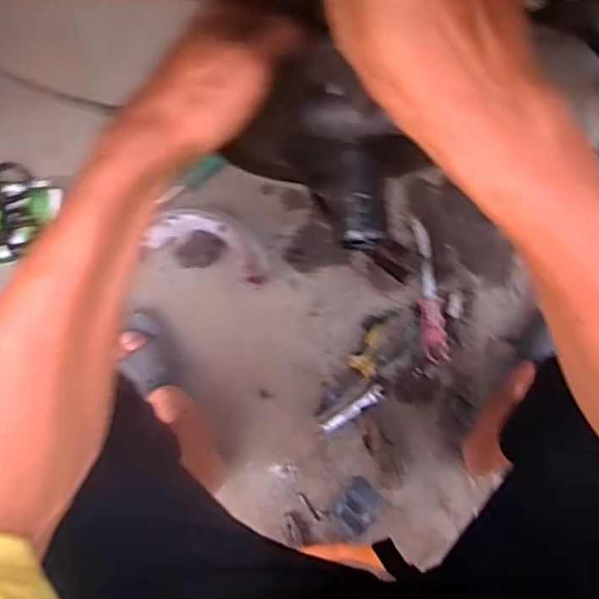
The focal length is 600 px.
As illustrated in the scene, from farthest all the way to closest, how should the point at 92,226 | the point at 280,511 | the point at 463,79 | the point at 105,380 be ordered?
the point at 280,511, the point at 105,380, the point at 92,226, the point at 463,79

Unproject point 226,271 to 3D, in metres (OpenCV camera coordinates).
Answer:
(-0.105, -0.041, 0.878)

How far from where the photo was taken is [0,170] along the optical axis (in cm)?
88.6

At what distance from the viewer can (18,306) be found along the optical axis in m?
0.32

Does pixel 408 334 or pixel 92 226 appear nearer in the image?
pixel 92 226

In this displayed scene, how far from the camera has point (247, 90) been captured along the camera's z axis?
1.094 ft

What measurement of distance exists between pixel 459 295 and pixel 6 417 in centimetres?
71.3

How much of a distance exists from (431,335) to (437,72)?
637mm

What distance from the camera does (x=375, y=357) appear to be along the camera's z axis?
34.28 inches

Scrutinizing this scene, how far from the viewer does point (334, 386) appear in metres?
0.88

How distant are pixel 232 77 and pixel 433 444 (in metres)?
0.69

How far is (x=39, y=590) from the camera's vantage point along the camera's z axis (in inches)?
11.97

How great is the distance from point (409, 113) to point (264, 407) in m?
0.65

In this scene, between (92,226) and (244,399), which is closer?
(92,226)

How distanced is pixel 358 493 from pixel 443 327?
27.1 cm

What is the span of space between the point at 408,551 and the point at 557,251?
27.67 inches

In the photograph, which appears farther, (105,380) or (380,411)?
(380,411)

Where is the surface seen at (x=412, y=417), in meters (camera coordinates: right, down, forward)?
(0.167, 0.174, 0.888)

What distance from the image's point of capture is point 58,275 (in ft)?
1.04

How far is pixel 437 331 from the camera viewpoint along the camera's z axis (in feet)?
2.86

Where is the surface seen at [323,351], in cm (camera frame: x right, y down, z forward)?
(3.6, 7.8, 89.1)

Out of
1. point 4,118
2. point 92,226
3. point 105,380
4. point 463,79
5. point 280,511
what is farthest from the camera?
point 4,118

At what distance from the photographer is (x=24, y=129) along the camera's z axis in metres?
0.96
